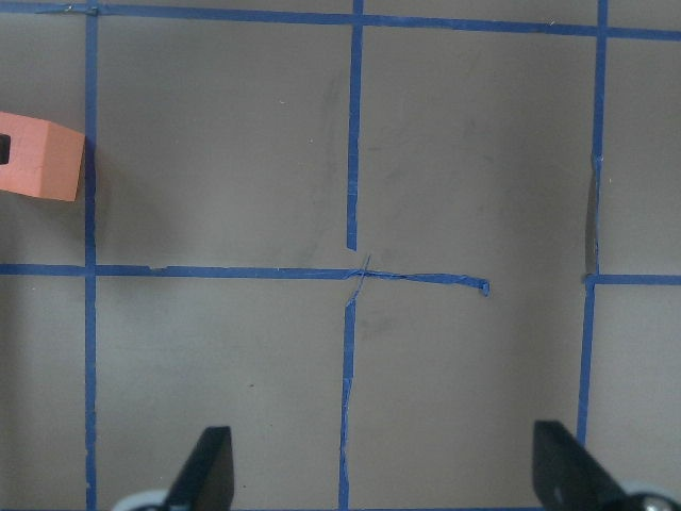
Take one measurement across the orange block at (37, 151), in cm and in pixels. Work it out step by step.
Real size: about 6.1 cm
Edges: (31, 195), (43, 120)
Size in the image = sqrt((43 - 31)^2 + (195 - 120)^2) = 76 px
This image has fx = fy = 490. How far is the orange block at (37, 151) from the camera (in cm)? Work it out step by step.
Distance from the camera = focal length * real size / size in the image = 490 * 6.1 / 76 = 39.3 cm
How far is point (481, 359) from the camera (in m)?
0.490
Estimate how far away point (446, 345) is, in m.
0.487
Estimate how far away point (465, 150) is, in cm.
47.3
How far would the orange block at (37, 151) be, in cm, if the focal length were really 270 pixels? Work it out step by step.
Distance from the camera = focal length * real size / size in the image = 270 * 6.1 / 76 = 21.7 cm
